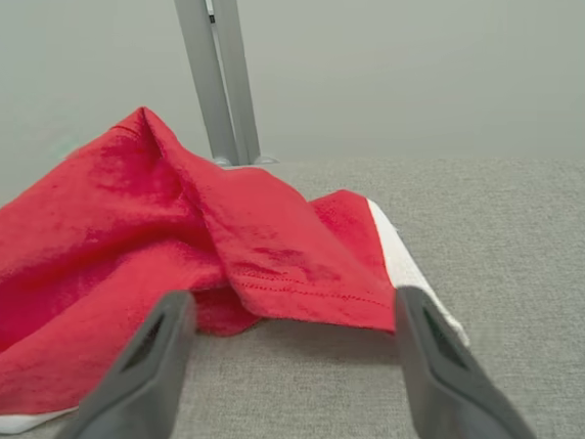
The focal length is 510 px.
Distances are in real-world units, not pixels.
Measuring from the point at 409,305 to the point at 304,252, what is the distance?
0.125 metres

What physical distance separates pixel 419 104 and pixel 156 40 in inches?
14.15

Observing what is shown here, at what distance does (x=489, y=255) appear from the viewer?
288 millimetres

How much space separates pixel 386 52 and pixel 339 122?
0.107 metres

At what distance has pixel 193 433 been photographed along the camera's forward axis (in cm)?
20.6

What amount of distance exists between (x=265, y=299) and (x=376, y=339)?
0.201 feet

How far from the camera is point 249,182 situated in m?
0.246

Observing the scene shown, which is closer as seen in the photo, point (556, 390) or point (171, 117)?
point (556, 390)

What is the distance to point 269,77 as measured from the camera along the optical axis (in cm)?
69.1

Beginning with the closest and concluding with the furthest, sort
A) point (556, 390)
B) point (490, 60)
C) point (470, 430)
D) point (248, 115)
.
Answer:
point (470, 430) → point (556, 390) → point (490, 60) → point (248, 115)

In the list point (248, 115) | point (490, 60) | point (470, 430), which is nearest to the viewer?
point (470, 430)

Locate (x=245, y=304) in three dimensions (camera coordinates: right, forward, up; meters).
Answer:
(-0.021, 0.221, -0.038)

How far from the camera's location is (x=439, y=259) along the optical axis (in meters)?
0.288

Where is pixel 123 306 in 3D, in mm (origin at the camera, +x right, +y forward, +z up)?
(-76, 221, -39)

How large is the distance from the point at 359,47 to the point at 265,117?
0.155 m

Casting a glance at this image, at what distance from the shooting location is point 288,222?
233 millimetres

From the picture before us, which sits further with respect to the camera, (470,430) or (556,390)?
(556,390)

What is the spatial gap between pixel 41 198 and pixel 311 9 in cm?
49.5

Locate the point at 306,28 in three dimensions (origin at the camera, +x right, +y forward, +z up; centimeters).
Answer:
(1.7, 65.5, 23.8)

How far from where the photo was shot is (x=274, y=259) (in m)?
0.227

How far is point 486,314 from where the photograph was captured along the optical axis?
0.248 m

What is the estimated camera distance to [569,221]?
31.2 centimetres

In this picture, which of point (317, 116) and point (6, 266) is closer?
point (6, 266)
